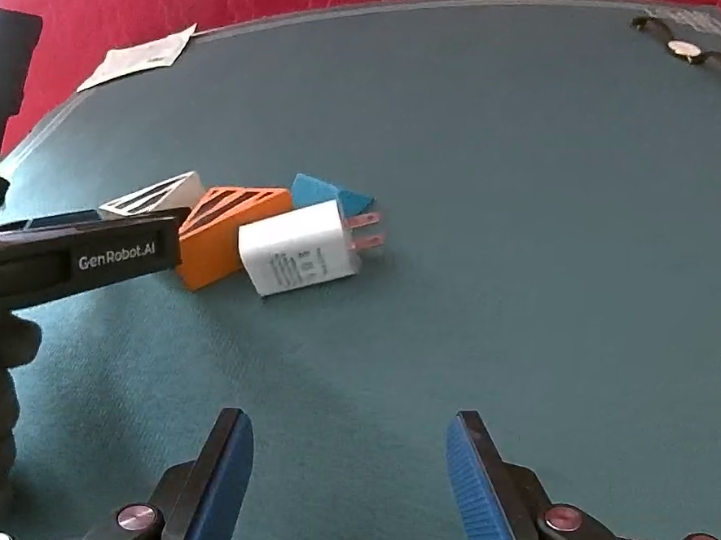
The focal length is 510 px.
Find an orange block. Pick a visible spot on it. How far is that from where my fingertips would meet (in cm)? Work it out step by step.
Where the fingertips would meet: pixel (350, 430), depth ≈ 12.9 cm
Orange block: pixel (211, 254), depth ≈ 22.1 cm
Ahead = object depth - fingertip depth = 22.1 - 12.9 = 9.2 cm
Right of the fingertips ≈ -6.2 cm
Down from the fingertips ≈ -5.3 cm
Straight-line distance = √(ahead² + right² + down²) = √(9.2² + (-6.2)² + (-5.3)²) = 12.3 cm
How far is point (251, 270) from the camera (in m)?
0.203
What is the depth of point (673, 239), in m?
0.194
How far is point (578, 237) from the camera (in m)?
0.206
